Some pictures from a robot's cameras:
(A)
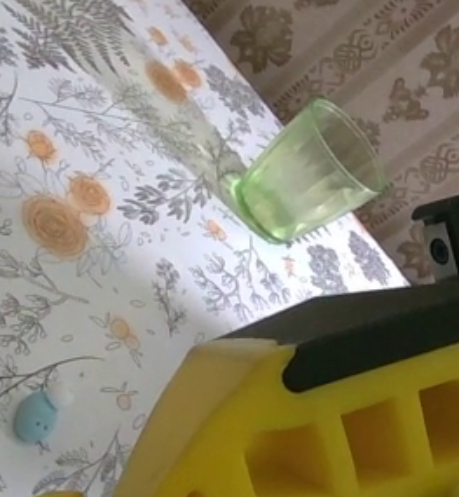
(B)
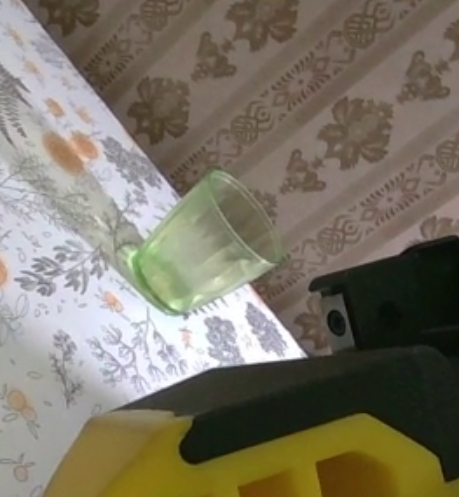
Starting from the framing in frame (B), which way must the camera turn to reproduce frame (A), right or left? left
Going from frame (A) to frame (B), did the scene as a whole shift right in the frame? no
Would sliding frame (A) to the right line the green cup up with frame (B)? no
